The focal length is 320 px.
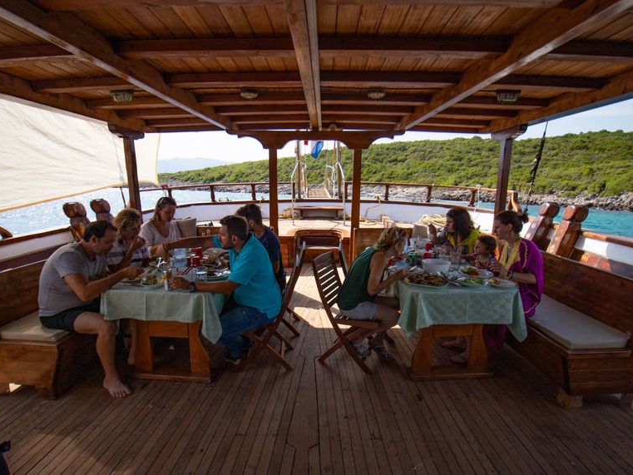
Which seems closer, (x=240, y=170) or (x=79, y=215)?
(x=79, y=215)

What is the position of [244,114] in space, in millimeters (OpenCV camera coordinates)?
(-1075, -1826, 4703)

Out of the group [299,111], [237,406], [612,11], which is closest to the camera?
[612,11]

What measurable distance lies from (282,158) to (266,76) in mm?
47383

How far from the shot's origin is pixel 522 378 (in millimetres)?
2665

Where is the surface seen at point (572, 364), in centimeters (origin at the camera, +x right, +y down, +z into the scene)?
(181, 90, 222)

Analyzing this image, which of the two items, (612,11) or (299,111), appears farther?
(299,111)

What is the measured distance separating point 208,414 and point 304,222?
20.1ft

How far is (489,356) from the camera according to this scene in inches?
119

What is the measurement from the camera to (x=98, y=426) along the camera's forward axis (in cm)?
212

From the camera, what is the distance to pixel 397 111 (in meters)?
4.51

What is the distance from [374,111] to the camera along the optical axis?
4470 mm

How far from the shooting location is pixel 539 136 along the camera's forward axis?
134ft

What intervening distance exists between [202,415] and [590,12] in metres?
3.31

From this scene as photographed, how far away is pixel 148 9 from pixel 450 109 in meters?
3.74

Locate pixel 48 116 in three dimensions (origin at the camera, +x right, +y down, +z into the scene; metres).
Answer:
(-4.96, -2.23, 5.90)

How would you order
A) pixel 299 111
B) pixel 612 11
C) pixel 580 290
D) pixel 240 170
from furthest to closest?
pixel 240 170
pixel 299 111
pixel 580 290
pixel 612 11

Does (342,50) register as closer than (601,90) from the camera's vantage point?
Yes

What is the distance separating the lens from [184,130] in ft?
19.2

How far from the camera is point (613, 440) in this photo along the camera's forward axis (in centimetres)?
202

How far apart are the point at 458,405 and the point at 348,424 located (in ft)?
2.80

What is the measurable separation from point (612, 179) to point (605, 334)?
40092mm

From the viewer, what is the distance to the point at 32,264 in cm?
273
